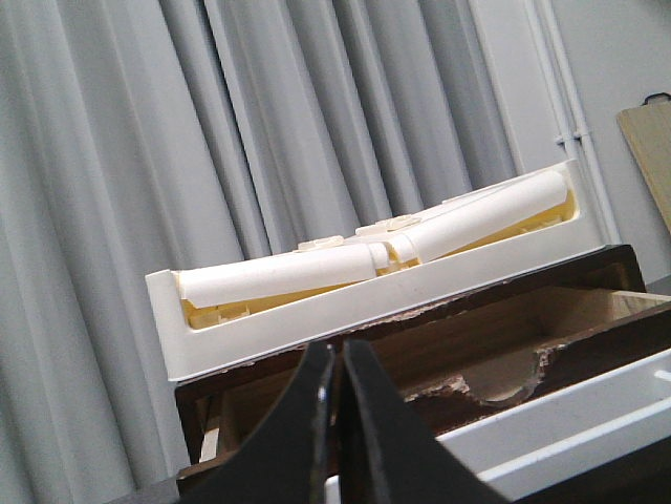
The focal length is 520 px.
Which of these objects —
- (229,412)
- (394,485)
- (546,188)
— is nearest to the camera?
(394,485)

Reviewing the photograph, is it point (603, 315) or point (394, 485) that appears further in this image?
point (603, 315)

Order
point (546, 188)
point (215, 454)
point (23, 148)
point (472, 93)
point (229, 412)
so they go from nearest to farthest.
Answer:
point (215, 454), point (229, 412), point (546, 188), point (23, 148), point (472, 93)

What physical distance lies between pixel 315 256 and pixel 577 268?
0.194 meters

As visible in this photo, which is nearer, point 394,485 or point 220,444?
point 394,485

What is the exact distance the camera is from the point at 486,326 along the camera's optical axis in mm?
464

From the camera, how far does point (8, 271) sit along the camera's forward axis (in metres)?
0.770

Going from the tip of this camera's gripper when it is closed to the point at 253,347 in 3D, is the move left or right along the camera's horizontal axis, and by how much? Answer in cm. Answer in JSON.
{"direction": "left", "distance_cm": 5.4}

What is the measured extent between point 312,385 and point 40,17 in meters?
0.932

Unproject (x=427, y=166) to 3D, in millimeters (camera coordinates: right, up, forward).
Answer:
(185, 131, 1052)

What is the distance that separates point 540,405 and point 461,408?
3.7 cm

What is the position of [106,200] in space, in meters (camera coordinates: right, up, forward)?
(-0.351, 0.047, 0.795)

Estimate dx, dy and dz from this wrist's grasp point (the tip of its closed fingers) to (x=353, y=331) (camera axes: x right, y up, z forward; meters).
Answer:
(0.012, -0.034, 0.230)

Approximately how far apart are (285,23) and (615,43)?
2.709ft

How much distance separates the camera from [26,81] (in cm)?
83.1

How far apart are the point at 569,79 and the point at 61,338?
1128mm

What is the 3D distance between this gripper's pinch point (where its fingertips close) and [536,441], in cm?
17.8

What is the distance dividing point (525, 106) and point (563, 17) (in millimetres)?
251

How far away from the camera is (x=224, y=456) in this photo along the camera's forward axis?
9.36 inches

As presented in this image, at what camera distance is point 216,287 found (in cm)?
34.1

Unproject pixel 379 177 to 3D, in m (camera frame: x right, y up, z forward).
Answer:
(0.081, 0.101, 0.983)

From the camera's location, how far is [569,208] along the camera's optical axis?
1.304 feet

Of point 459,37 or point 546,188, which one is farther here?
point 459,37

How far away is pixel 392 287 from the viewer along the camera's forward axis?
361mm

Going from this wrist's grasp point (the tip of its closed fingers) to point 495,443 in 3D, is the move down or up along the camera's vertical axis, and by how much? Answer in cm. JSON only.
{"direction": "down", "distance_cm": 6.8}

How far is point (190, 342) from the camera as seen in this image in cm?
33.1

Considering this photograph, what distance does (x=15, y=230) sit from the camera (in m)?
0.767
